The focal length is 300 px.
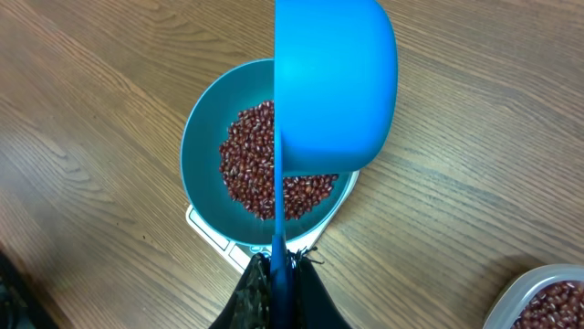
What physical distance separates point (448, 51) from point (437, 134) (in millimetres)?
92

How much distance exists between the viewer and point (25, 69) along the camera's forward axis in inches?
21.26

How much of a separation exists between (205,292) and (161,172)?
174 millimetres

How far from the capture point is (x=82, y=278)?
0.44 metres

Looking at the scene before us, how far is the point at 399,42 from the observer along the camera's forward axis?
33.5 cm

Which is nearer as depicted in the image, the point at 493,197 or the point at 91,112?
the point at 493,197

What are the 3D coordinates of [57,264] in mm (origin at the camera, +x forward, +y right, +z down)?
(456, -361, 158)

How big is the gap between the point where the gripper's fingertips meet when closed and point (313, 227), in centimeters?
14.8

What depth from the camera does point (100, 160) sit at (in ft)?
1.49

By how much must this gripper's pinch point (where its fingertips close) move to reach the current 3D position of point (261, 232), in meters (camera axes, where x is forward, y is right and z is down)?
(0.185, -0.026, 0.031)

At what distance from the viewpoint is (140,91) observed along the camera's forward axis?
0.45 m

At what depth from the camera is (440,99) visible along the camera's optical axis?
31.4 centimetres

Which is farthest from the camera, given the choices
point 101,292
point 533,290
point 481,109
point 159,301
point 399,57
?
point 101,292

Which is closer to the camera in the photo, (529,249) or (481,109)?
(529,249)

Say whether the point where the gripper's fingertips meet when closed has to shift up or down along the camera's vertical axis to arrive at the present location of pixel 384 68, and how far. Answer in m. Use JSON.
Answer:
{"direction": "up", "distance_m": 0.067}

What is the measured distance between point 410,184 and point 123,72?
1.471ft

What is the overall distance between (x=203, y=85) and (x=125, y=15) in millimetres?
208

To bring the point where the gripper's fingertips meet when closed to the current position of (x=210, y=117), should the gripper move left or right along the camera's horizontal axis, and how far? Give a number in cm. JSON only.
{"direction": "left", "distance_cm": 8.2}

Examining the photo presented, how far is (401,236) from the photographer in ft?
1.02

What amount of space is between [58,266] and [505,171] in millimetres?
614

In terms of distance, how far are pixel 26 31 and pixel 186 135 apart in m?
0.52

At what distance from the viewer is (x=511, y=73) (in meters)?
0.30

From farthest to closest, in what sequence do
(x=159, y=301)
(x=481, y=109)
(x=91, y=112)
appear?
(x=91, y=112) > (x=159, y=301) > (x=481, y=109)

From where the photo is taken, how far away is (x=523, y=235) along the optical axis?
277 mm

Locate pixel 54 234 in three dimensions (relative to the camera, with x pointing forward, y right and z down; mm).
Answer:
(466, -375, 113)

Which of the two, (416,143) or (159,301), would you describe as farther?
(159,301)

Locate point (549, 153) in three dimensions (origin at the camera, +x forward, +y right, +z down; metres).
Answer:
(0.279, 0.248, -0.010)
